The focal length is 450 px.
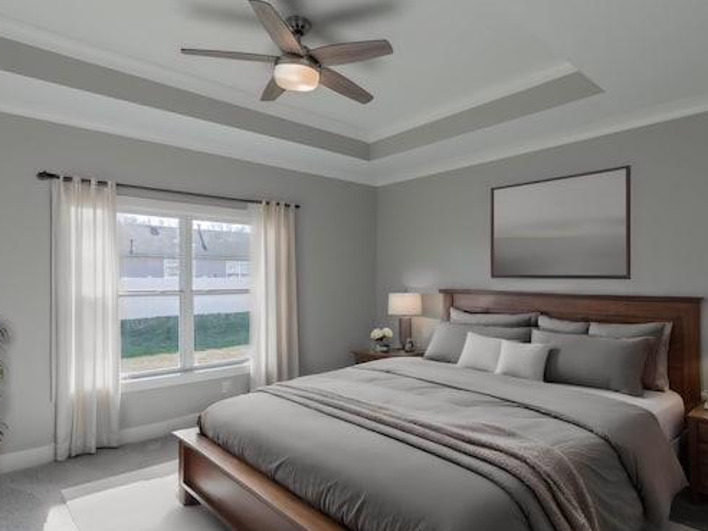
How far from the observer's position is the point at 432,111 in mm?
4066

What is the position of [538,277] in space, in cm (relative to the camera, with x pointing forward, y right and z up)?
(388, 165, -10)

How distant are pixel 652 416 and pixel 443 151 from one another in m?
2.91

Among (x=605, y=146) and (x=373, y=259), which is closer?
(x=605, y=146)

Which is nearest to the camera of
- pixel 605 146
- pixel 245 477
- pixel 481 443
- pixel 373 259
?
pixel 481 443

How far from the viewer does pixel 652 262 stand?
3.21m

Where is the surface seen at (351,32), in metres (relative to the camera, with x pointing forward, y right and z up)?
(2.86, 0.00, 1.45)

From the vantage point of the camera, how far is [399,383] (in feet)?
9.70

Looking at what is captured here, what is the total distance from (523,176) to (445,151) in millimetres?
789

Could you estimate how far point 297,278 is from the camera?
4.86 metres

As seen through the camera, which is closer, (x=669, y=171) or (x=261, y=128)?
(x=669, y=171)

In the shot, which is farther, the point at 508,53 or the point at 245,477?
the point at 508,53

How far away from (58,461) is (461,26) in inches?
164

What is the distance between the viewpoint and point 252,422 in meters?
2.47

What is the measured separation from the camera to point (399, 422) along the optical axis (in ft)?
7.12

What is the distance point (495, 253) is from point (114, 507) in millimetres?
3513

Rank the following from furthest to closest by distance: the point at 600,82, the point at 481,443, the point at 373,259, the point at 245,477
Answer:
the point at 373,259
the point at 600,82
the point at 245,477
the point at 481,443

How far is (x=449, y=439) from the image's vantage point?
1.94 metres

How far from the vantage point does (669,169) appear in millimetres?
3127

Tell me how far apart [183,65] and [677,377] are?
164 inches

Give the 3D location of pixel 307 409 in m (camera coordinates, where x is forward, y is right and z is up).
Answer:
(2.55, -0.26, -0.81)

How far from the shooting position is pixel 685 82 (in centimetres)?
276

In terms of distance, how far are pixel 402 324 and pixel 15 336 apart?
3.29 meters
